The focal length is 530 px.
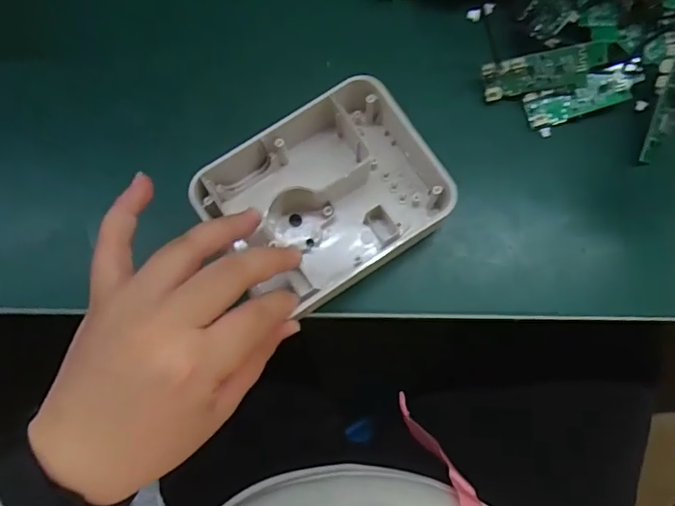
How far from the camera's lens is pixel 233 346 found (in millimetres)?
241

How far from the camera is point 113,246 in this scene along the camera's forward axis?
0.255 metres

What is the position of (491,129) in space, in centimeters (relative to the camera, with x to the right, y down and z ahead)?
(9.9, -8.0, 34.5)

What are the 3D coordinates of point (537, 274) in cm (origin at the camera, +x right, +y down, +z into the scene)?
(12.3, 1.3, 33.0)

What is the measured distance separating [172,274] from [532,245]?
0.217 m

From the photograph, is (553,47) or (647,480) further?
(647,480)

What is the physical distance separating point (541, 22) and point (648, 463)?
54.1 cm

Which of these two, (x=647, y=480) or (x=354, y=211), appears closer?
(x=354, y=211)

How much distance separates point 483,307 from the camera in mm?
329

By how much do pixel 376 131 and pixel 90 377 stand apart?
21.3 cm

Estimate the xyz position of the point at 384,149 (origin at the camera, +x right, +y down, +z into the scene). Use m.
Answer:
(0.030, -0.065, 0.337)

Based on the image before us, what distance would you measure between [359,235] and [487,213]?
8.2 cm

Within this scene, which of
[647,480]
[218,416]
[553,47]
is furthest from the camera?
[647,480]

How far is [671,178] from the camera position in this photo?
1.119 ft

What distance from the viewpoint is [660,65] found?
1.061 ft

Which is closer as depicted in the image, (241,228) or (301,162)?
(241,228)

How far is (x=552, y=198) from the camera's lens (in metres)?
0.341

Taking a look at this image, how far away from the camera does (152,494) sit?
0.400 metres

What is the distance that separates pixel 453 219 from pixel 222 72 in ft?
0.822

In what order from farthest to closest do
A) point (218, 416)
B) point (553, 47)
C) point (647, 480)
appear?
point (647, 480)
point (553, 47)
point (218, 416)

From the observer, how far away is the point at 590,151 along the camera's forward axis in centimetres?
34.3

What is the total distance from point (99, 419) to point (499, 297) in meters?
0.229

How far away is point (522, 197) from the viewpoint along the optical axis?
0.340 meters
